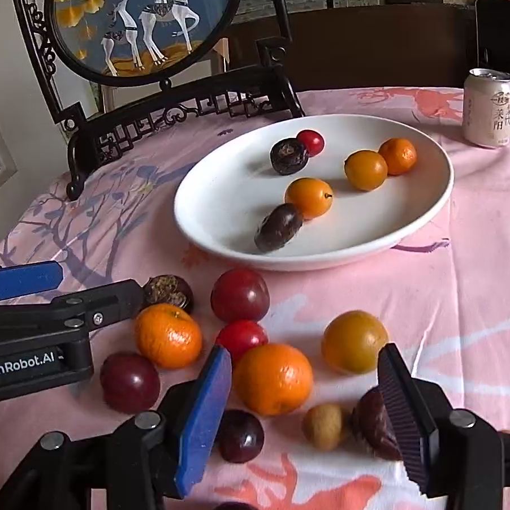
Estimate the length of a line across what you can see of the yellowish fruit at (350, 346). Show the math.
True size ≈ 3.6 cm
Endpoints: (338, 372), (367, 312)
Size in pixels = √((367 − 338)² + (372 − 312)²) = 67 px
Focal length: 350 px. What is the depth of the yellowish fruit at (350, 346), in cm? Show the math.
Depth = focal length × true size / size in pixels = 350 × 3.6 / 67 = 18.8 cm
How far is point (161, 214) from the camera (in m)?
0.342
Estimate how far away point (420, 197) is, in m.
0.284
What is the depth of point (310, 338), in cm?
21.5
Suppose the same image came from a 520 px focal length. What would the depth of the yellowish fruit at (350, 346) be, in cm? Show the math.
Depth = focal length × true size / size in pixels = 520 × 3.6 / 67 = 27.9 cm
